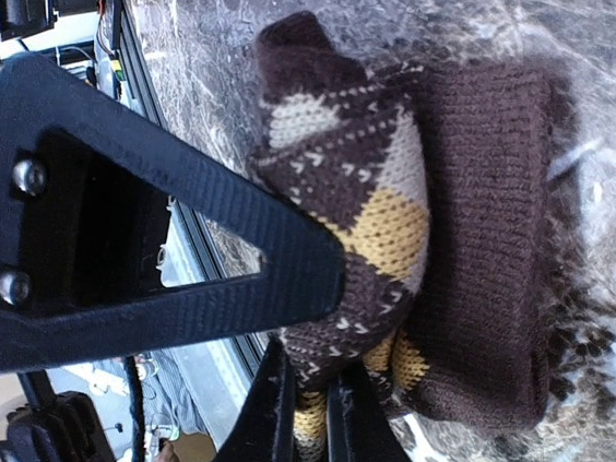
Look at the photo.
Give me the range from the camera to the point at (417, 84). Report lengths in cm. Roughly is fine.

7 centimeters

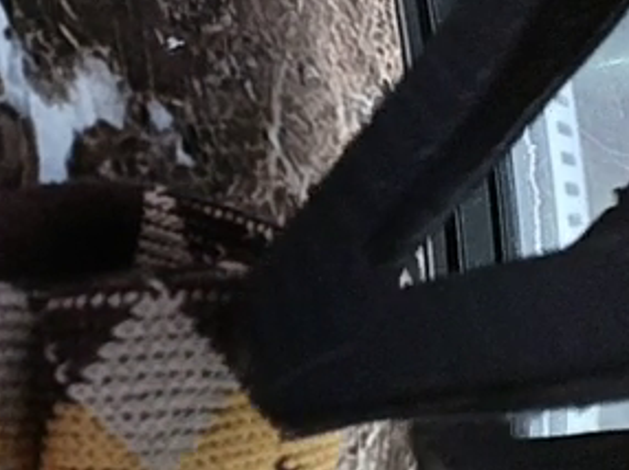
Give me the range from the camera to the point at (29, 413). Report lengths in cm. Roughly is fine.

7 centimeters

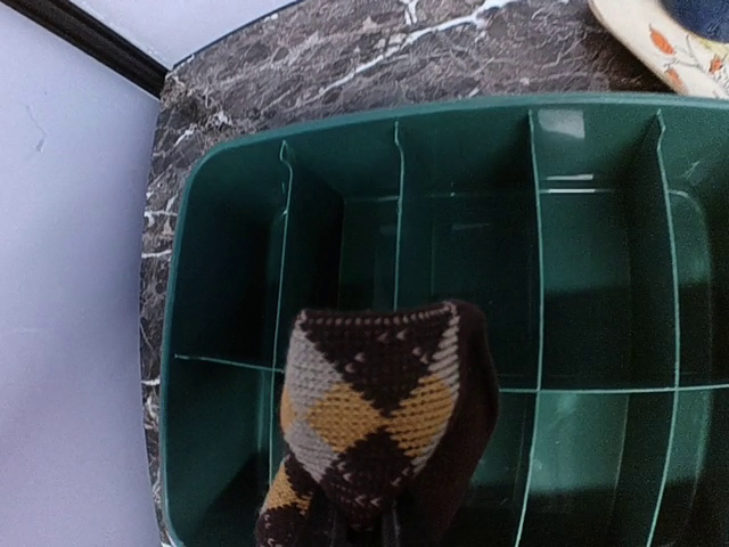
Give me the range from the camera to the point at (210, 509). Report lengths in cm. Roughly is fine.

20 centimeters

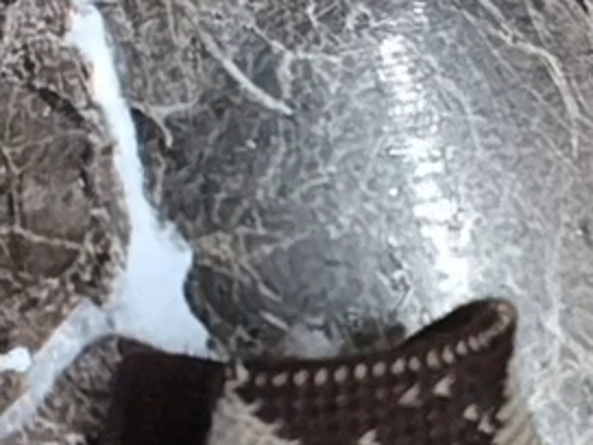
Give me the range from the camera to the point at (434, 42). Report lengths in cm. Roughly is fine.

12 centimeters

